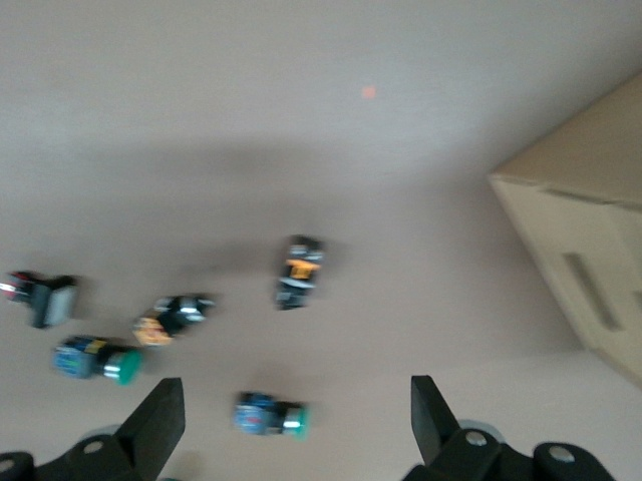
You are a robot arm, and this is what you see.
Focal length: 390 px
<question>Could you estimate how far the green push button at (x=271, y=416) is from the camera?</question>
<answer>42.6cm</answer>
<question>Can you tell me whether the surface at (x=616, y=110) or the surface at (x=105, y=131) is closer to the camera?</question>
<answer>the surface at (x=616, y=110)</answer>
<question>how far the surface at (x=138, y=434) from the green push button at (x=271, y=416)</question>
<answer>34.0cm</answer>
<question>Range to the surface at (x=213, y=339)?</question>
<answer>42.9cm</answer>
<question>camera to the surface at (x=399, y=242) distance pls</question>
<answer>40.5cm</answer>
